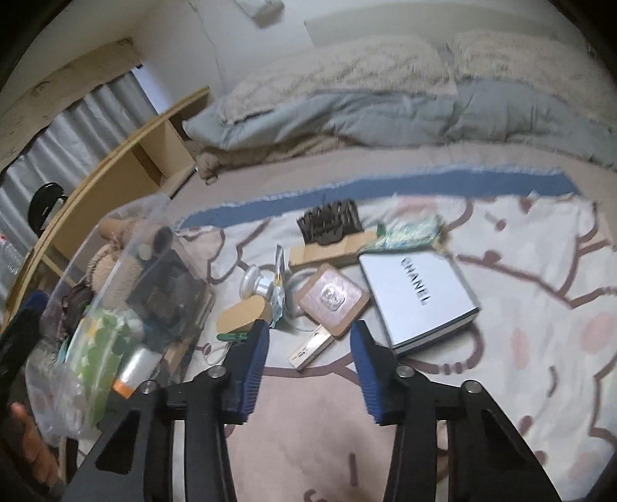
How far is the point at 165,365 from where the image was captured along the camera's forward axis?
0.28 meters

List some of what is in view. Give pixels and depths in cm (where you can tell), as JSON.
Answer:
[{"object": "pink hand mirror", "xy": [329, 299]}, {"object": "white Chanel box", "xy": [418, 295], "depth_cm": 20.9}]

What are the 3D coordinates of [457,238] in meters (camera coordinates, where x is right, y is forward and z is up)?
(0.189, 0.266, 0.035)

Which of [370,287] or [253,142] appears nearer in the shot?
[370,287]

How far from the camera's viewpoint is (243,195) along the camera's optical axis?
0.58m

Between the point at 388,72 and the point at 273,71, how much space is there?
13.85 inches

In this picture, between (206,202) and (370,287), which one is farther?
(206,202)

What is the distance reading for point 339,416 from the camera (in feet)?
0.67

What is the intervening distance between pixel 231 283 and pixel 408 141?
0.48 m

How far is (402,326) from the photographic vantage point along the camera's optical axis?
0.20 m

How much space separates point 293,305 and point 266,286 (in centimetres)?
4.9

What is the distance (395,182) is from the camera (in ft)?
1.25

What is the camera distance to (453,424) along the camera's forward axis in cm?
5.7

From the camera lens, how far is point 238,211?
506mm

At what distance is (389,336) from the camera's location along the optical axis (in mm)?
198

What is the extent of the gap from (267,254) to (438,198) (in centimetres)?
27.9

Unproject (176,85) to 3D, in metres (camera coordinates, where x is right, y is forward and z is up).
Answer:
(-0.708, 0.837, 0.951)

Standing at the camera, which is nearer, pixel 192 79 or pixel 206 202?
pixel 206 202
